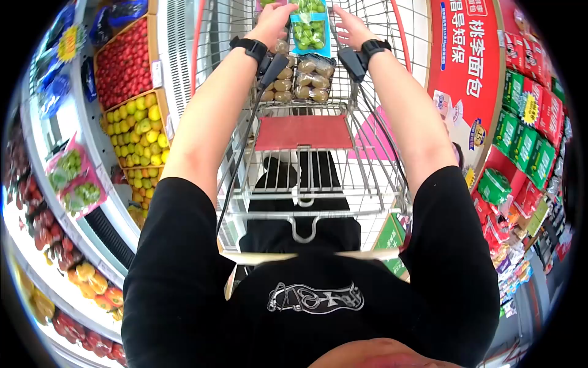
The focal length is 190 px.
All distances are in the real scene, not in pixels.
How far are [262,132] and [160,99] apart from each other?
1.299 ft

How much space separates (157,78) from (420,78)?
150.4 cm

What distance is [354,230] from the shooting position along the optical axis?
0.540 meters

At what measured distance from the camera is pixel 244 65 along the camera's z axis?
0.763 feet

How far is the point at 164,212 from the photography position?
0.153 metres

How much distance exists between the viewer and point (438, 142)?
0.178m

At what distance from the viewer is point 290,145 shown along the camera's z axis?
0.494 meters

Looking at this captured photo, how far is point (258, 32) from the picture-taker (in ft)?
0.742

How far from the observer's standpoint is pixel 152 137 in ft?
1.806

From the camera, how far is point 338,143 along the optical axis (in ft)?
1.590

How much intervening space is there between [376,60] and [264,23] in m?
0.198

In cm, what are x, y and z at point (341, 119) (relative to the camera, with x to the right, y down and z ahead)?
(16.9, -21.9, 58.2)

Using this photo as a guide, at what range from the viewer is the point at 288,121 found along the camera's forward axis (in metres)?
0.566

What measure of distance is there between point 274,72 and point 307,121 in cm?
30.4

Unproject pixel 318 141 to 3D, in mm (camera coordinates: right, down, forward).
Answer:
(73, -118, 494)

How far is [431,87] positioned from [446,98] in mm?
174

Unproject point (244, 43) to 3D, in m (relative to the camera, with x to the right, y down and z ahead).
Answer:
(-0.073, -0.224, 0.229)
